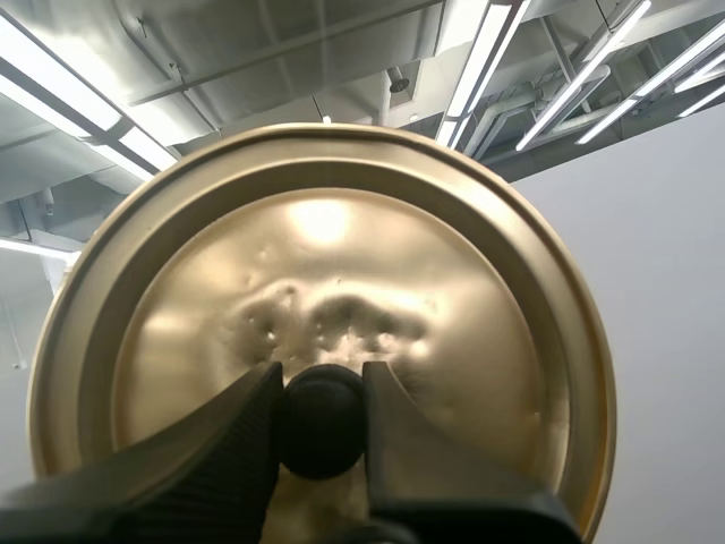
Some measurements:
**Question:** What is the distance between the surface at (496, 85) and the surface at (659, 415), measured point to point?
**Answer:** 3.57 m.

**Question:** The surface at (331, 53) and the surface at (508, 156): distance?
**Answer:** 3.14 m.

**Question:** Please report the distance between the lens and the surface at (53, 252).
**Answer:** 3.25 m.

